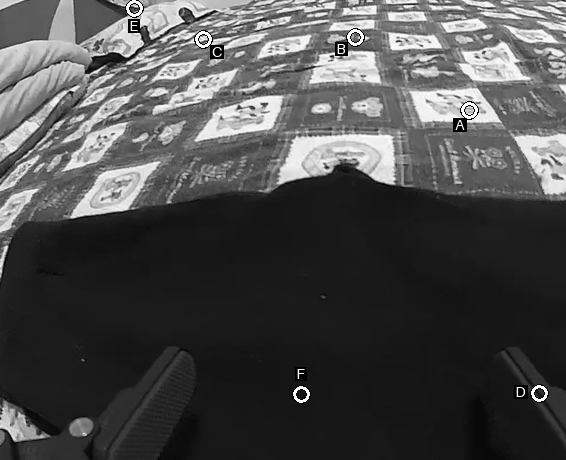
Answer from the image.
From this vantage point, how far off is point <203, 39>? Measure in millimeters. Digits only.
763

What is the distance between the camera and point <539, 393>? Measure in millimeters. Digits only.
67

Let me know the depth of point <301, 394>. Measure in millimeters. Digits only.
127

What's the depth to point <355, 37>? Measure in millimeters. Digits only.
490

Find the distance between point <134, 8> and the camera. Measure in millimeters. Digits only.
1253

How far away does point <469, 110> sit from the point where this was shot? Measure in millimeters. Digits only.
270

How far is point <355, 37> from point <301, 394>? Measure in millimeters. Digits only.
520

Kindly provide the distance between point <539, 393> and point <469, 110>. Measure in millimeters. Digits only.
268

